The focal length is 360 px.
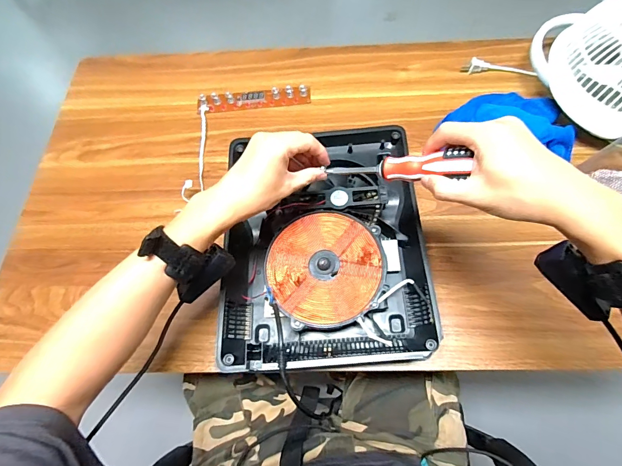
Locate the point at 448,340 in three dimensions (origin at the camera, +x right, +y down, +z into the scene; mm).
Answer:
(188, 146, 476)

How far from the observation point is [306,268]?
475mm

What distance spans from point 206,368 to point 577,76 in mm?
706

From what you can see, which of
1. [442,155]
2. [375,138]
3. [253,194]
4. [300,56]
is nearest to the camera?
[442,155]

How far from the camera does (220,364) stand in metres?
0.437

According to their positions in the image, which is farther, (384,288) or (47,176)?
(47,176)

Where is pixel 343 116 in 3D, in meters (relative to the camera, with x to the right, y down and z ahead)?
(0.059, -0.209, 0.636)

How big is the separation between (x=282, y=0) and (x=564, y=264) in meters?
2.366

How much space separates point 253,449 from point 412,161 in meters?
0.522

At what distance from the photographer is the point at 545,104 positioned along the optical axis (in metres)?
0.578

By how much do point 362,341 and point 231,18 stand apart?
7.919 ft

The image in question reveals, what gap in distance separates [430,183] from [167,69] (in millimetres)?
622

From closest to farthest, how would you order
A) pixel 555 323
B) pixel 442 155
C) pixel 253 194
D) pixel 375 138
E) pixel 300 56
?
pixel 442 155, pixel 253 194, pixel 555 323, pixel 375 138, pixel 300 56

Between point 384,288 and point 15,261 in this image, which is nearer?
point 384,288

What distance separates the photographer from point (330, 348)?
1.538ft

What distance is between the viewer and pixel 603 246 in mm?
251

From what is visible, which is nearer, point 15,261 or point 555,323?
point 555,323

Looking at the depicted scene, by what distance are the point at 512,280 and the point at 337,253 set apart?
0.852 feet

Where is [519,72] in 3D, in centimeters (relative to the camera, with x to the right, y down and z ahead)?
(37.9, -29.0, 62.6)

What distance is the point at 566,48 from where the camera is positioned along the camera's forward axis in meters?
0.552

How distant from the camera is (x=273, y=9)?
2181 mm

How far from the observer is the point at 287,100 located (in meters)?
0.659

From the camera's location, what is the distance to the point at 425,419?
1.915 ft
